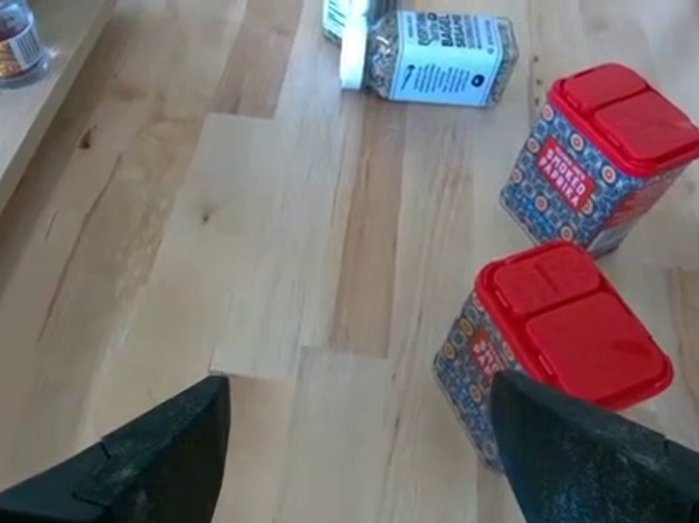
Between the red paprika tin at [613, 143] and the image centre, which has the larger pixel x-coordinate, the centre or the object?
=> the object
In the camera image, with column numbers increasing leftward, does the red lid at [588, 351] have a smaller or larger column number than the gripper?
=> smaller
